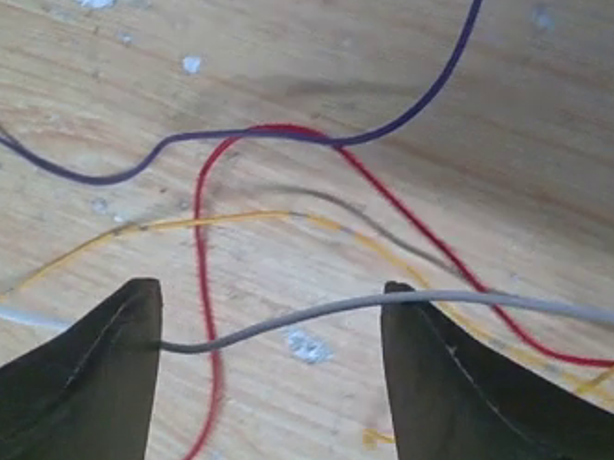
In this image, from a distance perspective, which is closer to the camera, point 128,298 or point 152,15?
point 128,298

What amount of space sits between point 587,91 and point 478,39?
1.09 inches

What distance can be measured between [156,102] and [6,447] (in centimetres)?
15.0

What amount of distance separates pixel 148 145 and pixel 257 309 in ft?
0.188

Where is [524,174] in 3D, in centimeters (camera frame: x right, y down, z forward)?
(5.2, -1.3, 17.5)

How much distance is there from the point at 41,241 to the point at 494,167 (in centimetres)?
14.4

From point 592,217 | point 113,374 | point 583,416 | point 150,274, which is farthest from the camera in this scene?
point 150,274

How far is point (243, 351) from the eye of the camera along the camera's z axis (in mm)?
216

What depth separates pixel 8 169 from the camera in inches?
9.09

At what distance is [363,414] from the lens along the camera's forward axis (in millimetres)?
207

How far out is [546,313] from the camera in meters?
0.182

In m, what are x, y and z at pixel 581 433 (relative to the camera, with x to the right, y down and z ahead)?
(0.028, 0.021, 0.074)

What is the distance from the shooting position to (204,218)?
20.9cm

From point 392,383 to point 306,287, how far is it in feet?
0.242

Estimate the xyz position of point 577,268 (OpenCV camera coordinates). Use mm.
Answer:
(65, 9, 176)

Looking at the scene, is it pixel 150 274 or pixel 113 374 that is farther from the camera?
pixel 150 274

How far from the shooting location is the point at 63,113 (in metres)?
0.218

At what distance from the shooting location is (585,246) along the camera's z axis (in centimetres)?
17.4

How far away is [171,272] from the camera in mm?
219

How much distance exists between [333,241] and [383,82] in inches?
1.75

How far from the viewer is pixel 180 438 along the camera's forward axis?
0.233 m

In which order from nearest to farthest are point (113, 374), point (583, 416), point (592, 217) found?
1. point (583, 416)
2. point (113, 374)
3. point (592, 217)

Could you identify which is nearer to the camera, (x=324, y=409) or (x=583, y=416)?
(x=583, y=416)
